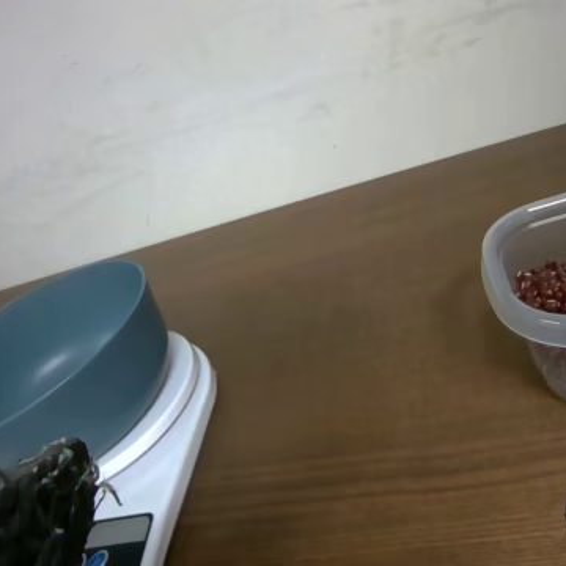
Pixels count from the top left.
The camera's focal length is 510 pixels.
<question>Which horizontal side of the white scale at (148, 463) does the robot's hand occupy in the photo?</question>
<answer>Right.</answer>
<question>If we drive the gripper forward 300 mm, do the fingertips go past the point where they'd be even with the white scale at (148, 463)?</question>
<answer>Yes.</answer>
<question>Is the bowl at (68, 393) to the right of the gripper?</question>
<answer>No.</answer>
<question>Quick check: if the gripper pushes 200 mm straight ahead, do the fingertips go beyond the bowl at (68, 393)?</question>
<answer>Yes.</answer>
